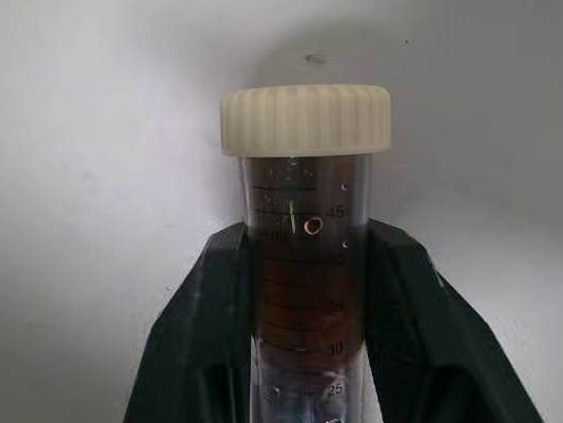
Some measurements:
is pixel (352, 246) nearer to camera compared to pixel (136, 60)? Yes.
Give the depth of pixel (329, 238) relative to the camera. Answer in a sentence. Its depth is about 8 cm.
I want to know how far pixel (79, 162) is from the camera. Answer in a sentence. It's roughly 11 cm from the lens.
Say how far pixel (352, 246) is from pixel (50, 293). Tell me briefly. approx 9 cm
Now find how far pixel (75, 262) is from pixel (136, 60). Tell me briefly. Roughly 6 cm.
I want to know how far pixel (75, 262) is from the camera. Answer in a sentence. The depth is 12 cm.
